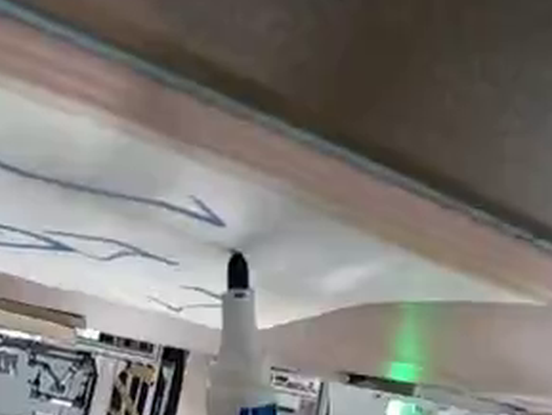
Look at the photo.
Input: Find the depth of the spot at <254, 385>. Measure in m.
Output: About 0.140 m.
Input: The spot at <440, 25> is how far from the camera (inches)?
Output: About 2.6 in.
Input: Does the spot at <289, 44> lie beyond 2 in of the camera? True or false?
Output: True.
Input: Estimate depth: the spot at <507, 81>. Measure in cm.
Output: About 7.3 cm.
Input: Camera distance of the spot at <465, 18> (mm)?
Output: About 65 mm.
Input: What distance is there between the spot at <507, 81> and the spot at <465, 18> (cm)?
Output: About 1.2 cm.
